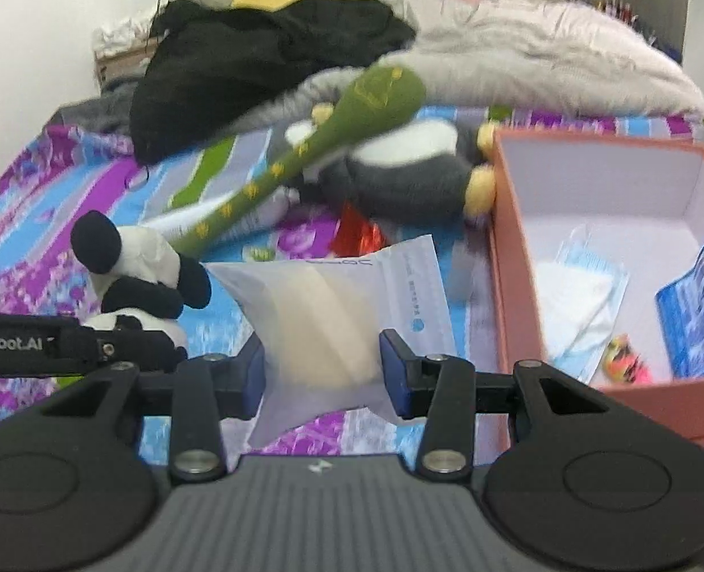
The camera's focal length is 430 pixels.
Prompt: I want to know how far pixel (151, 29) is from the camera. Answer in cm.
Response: Roughly 152.7cm from the viewpoint.

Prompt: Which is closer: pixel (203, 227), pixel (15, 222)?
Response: Pixel (203, 227) is the nearer one.

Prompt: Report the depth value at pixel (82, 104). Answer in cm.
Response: Pixel (82, 104) sits about 88.4cm away.

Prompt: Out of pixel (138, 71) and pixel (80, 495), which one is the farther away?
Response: Pixel (138, 71) is further away.

